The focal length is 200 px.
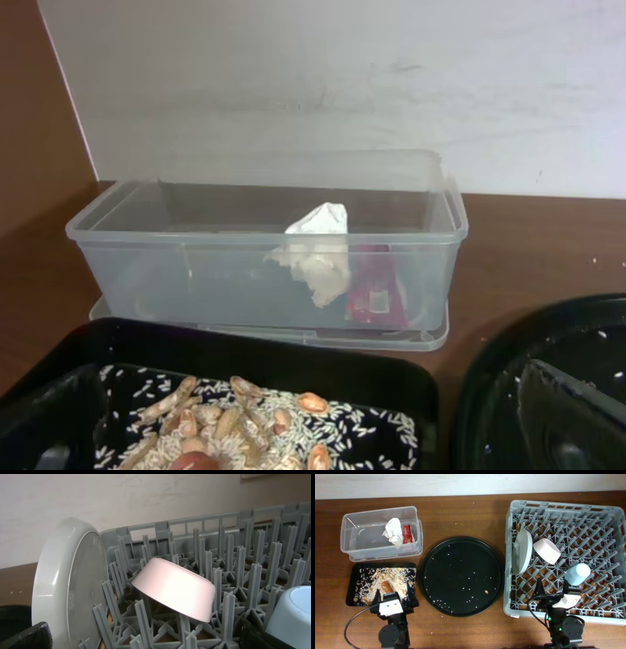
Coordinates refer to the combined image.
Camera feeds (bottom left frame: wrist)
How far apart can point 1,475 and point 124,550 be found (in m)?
0.392

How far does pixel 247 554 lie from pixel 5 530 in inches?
26.27

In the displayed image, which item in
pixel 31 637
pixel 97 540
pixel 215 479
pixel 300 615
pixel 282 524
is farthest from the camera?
pixel 215 479

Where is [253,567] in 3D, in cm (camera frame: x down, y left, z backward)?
(0.9, -13.8, -28.4)

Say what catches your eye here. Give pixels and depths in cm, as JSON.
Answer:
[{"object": "cup", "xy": [308, 613], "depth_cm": 17.1}, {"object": "dish", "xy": [69, 592], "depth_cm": 19.6}, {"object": "bowl", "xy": [174, 589], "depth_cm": 23.8}]

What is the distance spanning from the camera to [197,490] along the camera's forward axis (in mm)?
583

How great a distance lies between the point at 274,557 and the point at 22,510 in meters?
0.631

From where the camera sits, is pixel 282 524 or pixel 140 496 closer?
pixel 282 524

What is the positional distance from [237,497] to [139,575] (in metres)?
0.481

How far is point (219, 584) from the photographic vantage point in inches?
11.93

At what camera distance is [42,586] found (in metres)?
0.180

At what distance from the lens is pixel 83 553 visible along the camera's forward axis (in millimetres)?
237

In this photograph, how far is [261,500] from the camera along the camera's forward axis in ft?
2.045

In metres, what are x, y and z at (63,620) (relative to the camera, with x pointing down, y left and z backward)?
(0.058, 0.090, -0.185)

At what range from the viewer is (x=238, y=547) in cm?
34.3

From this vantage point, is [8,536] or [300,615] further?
[8,536]

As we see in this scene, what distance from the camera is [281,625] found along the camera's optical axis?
184mm

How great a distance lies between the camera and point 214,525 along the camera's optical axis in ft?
1.644
